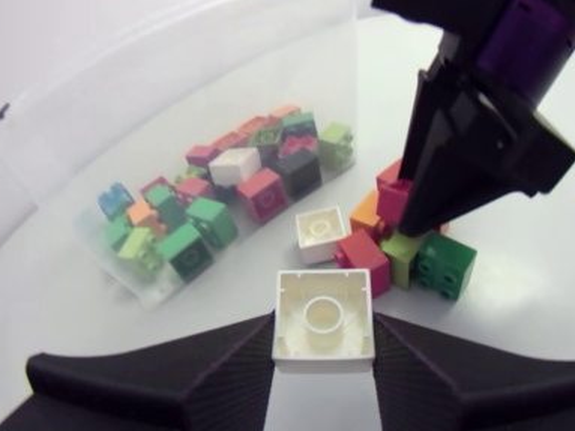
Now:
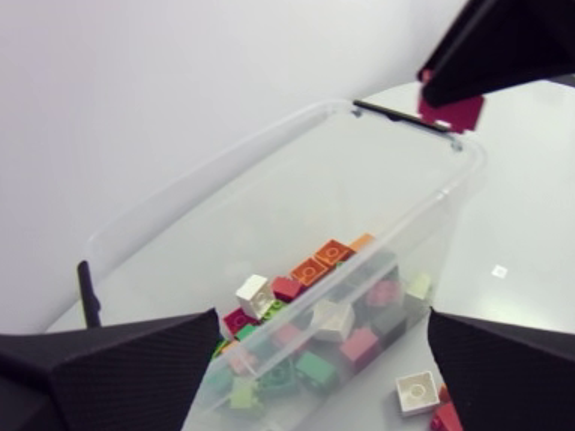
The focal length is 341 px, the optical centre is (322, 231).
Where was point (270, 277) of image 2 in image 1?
[188, 147]
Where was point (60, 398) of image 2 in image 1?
on the gripper
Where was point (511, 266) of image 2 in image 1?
hidden
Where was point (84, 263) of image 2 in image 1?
[8, 102]
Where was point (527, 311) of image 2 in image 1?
hidden
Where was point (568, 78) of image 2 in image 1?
hidden
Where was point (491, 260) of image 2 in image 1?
hidden
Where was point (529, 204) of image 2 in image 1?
hidden
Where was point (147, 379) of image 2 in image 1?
on the gripper
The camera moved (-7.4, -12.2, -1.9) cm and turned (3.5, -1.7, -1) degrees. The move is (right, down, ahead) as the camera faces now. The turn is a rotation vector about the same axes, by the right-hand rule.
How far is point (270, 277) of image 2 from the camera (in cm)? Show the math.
Match in image 1: (188, 147)
Lens distortion: too large to triangulate
Depth by eye ≈ 35.5 cm
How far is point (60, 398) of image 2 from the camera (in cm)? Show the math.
Match in image 1: it moves with the camera, so can't triangulate
Depth by eye ≈ 3.7 cm
